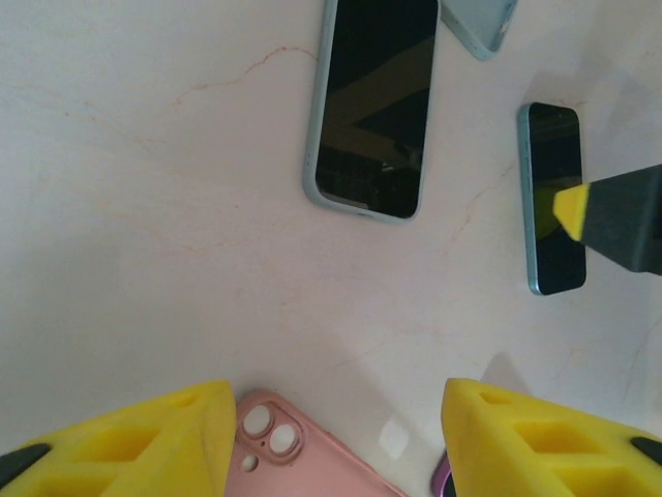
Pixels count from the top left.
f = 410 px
How should I move, left or right, to get my gripper in line with the phone case at pixel x=479, y=23? right
Lateral shift needed to align the end effector with the pink case at pixel x=318, y=466, in m? 0.009 to the left
The pink case at pixel x=318, y=466: how far above or below the gripper axis, as the wrist camera sees it, in m? 0.116 down
What's the along-axis gap between the gripper tips and the phone case at pixel x=479, y=23, in m? 0.254
How much distance separates the camera from the pink case at pixel x=318, y=466, in m? 0.204
